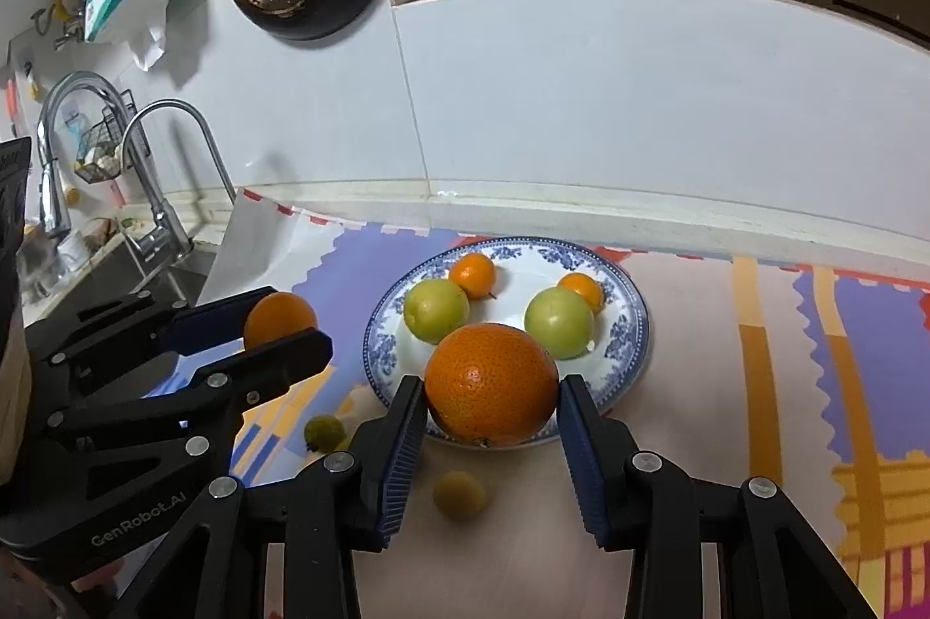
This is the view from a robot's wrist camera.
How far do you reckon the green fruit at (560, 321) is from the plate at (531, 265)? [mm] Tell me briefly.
Somewhere around 110 millimeters.
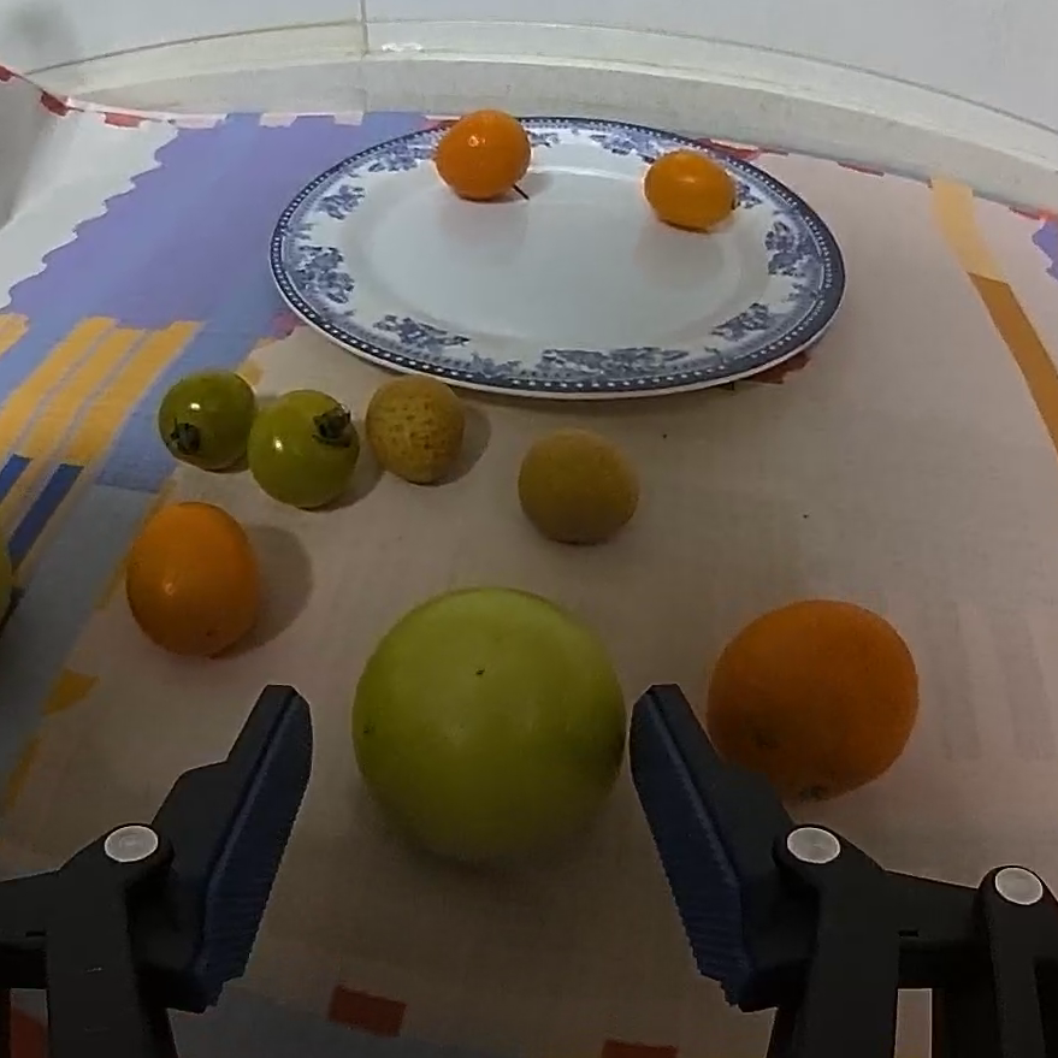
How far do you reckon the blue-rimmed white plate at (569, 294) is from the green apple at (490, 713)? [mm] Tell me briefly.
Somewhere around 179 millimeters.
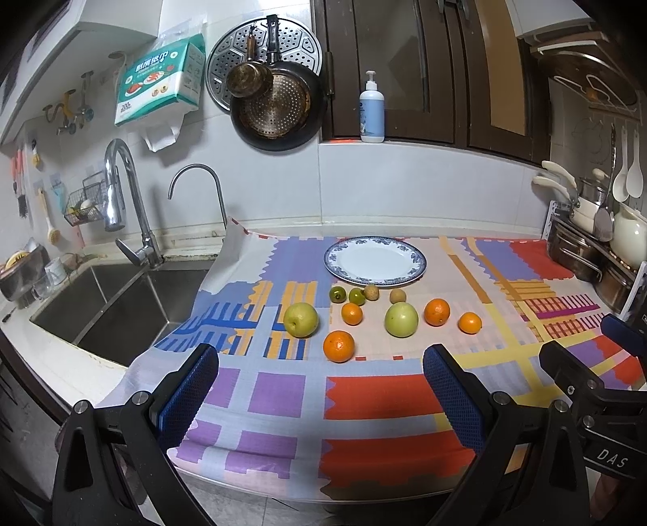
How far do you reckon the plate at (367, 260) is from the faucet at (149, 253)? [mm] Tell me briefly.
Somewhere around 586 millimeters.
